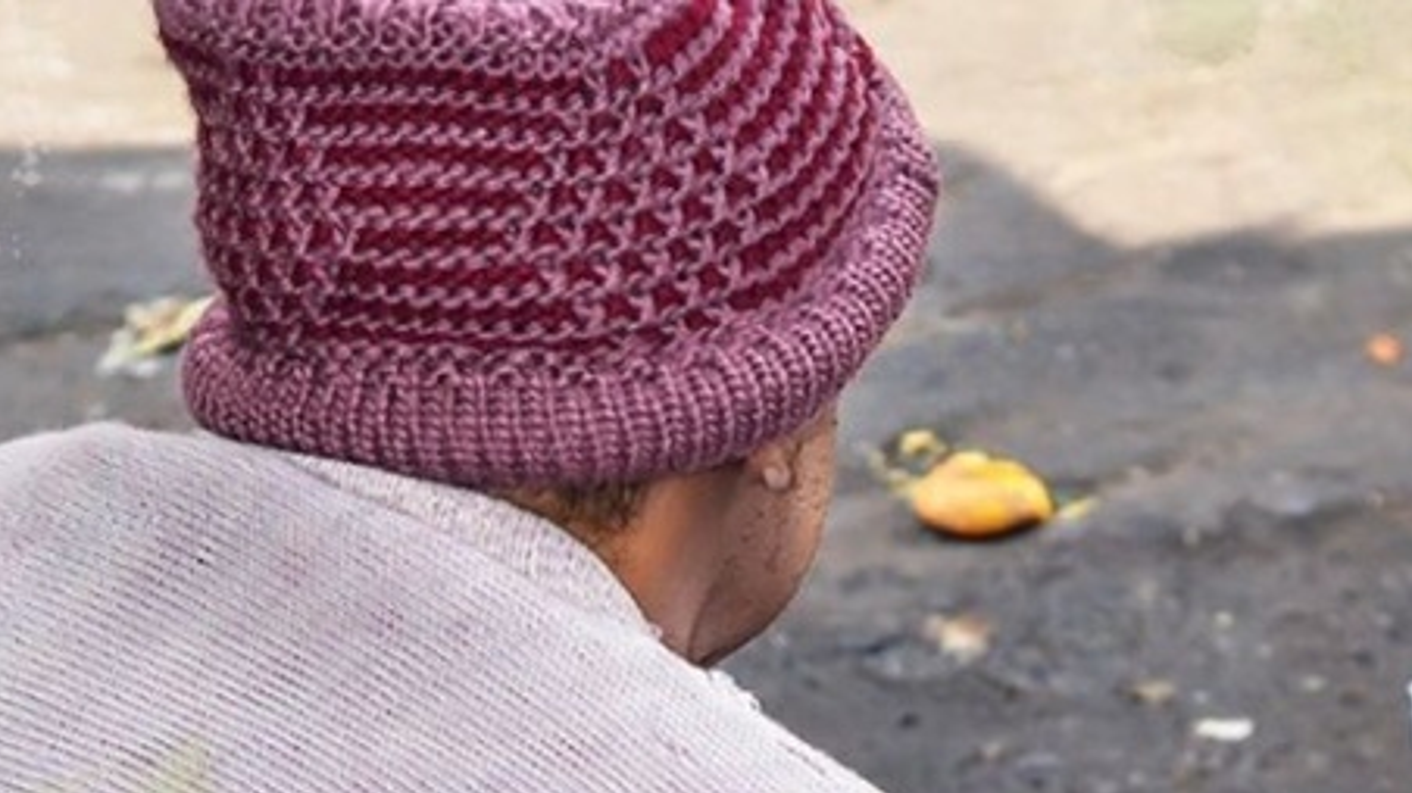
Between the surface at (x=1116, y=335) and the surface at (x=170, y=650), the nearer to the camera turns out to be the surface at (x=170, y=650).
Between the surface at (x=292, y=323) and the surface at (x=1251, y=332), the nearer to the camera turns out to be the surface at (x=292, y=323).
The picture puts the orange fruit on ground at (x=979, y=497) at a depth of 315 cm.
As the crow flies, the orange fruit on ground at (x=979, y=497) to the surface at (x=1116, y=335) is 30 cm.
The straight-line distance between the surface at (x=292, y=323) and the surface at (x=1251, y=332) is 169 cm.
